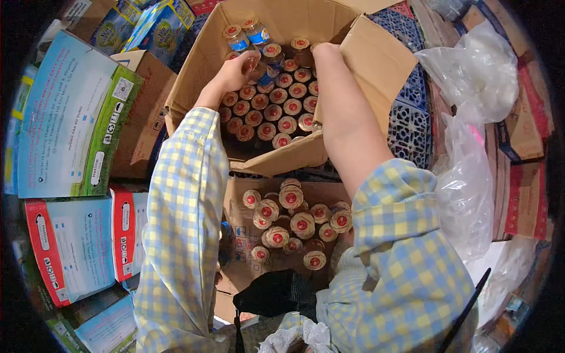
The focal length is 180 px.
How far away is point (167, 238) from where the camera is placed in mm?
150

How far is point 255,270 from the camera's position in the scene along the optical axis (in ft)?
1.65

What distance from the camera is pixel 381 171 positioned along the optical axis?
118mm

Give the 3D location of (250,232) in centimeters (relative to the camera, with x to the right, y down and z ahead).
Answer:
(-9.4, 16.2, 51.3)

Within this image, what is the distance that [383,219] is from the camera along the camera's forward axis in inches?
4.24

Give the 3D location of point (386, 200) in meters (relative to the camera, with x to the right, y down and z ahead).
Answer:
(0.072, 0.016, 0.111)

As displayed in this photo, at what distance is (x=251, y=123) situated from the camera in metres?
0.45

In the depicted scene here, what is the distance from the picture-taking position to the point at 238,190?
1.699ft

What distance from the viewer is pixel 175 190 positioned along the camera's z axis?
0.18 meters

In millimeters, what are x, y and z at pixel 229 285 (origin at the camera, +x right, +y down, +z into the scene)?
(-181, 367, 514)

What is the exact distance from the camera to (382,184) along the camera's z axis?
0.383ft

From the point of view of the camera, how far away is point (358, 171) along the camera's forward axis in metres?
0.14
